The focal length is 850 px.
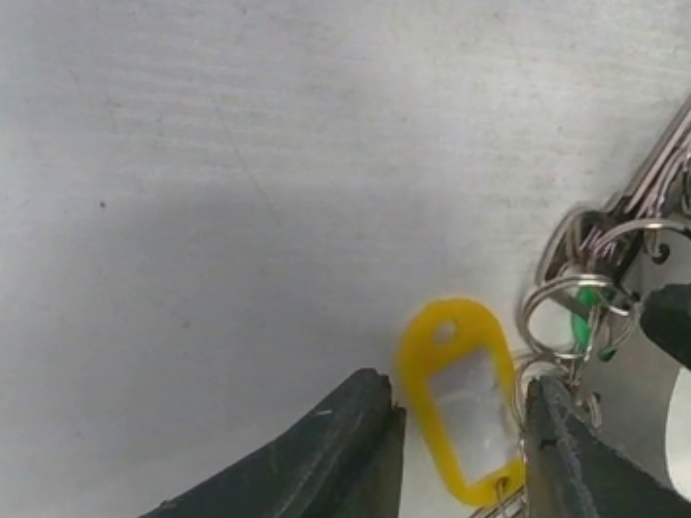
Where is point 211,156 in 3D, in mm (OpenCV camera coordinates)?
(-20, -16, 136)

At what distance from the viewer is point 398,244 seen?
15.0 centimetres

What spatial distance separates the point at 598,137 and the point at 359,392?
69 mm

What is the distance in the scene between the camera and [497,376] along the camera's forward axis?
167mm

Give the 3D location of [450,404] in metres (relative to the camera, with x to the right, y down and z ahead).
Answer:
(0.021, 0.029, 0.166)

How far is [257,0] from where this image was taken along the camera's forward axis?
130 mm

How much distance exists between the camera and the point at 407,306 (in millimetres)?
155

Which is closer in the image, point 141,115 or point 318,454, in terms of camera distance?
point 318,454

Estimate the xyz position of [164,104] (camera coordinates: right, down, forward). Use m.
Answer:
(-0.026, -0.023, 0.131)

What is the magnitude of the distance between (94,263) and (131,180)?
0.014m

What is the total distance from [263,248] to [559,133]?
0.058 m

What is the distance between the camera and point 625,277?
0.545 ft

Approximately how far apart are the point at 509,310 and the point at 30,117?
0.089 meters

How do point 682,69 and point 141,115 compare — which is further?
point 682,69

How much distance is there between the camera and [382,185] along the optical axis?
0.478 ft

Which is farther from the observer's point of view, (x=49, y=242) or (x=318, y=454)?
(x=49, y=242)

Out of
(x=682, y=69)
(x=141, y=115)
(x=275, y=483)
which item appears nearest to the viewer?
(x=275, y=483)

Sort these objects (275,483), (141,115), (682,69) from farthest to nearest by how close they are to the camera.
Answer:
(682,69) → (141,115) → (275,483)

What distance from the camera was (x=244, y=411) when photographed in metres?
0.152

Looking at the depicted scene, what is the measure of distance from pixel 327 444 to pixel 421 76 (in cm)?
6.6

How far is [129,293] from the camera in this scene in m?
0.139

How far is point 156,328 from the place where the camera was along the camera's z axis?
0.142 metres

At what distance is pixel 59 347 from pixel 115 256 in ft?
0.056
